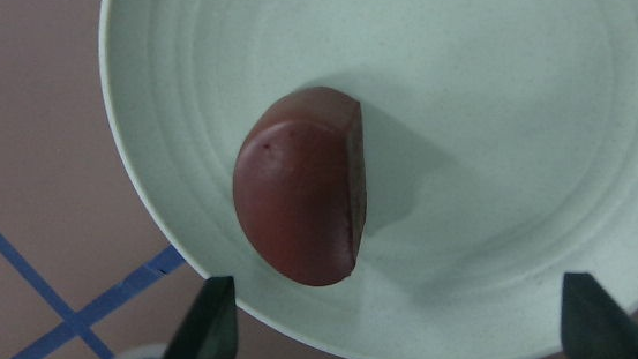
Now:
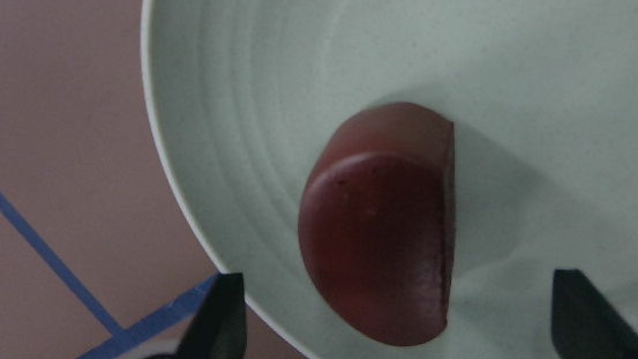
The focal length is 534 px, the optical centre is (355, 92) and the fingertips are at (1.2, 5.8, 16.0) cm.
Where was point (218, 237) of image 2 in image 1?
[165, 208]
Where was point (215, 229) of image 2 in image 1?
[162, 201]
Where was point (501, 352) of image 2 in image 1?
[408, 298]
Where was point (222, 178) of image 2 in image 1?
[168, 157]
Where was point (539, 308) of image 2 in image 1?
[437, 258]
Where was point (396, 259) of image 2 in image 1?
[311, 208]
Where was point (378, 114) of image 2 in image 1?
[298, 95]
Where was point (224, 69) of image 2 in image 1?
[170, 63]
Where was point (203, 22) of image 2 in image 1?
[152, 23]
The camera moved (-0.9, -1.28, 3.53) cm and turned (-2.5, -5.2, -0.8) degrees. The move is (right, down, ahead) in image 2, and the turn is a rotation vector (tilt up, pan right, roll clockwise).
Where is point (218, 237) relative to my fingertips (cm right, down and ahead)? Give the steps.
Match in image 1: (165, 208)
Lens distortion: small
Corrected for the turn = (165, 208) rotated by (2.5, 5.2, 0.8) degrees = (218, 179)
Disparity in y = 179 - 237 = -58 px
Pixels from centre = 179 - 92 = 87 px
Depth = (focal length * move down - pixels from centre * move ahead) / disparity = (534 * (-1.28) - 87 * 3.53) / (-58) = (-683.52 - 307.11) / (-58) = -990.63 / (-58) = 17.1 cm
Right of the camera = (x - centre x) * depth / focal length = (218 - 355) * 17.1 / 534 = -4.4 cm
Down from the camera = (y - centre y) * depth / focal length = (237 - 92) * 17.1 / 534 = 4.6 cm
From the fingertips = (right, down, depth) - fingertips = (-4.4, 4.6, 17.1) - (1.2, 5.8, 16.0) = (-5.6, -1.2, 1.1) cm
Would closing now pinch that exact spot? no
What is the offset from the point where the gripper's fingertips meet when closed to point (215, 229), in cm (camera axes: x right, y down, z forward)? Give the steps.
Match in image 1: (162, 201)
Lens distortion: small
Corrected for the turn = (162, 201) rotated by (2.5, 5.2, 0.8) degrees = (215, 172)
Disparity in y = 172 - 229 = -57 px
Pixels from centre = 172 - 92 = 80 px
Depth = (focal length * move down - pixels from centre * move ahead) / disparity = (534 * (-1.28) - 80 * 3.53) / (-57) = (-683.52 - 282.4) / (-57) = -965.92 / (-57) = 16.9 cm
Right of the camera = (x - centre x) * depth / focal length = (215 - 355) * 16.9 / 534 = -4.4 cm
Down from the camera = (y - centre y) * depth / focal length = (229 - 92) * 16.9 / 534 = 4.3 cm
From the fingertips = (right, down, depth) - fingertips = (-4.4, 4.3, 16.9) - (1.2, 5.8, 16.0) = (-5.6, -1.5, 0.9) cm
Would closing now pinch that exact spot? no
